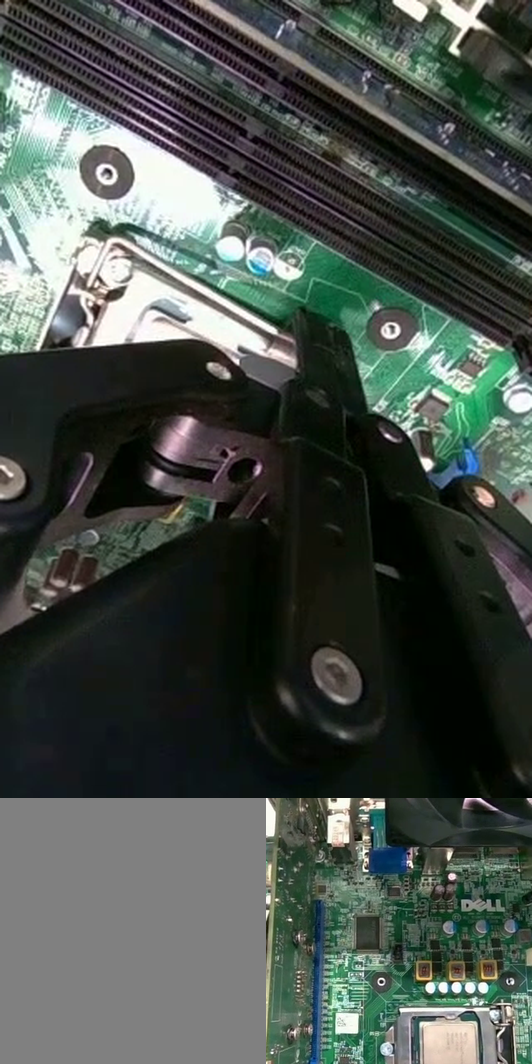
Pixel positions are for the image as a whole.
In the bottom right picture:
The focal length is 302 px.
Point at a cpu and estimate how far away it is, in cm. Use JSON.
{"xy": [450, 1049], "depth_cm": 16.4}
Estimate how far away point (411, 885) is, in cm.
18.5
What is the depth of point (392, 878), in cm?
18.5
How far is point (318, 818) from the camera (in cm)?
16.9
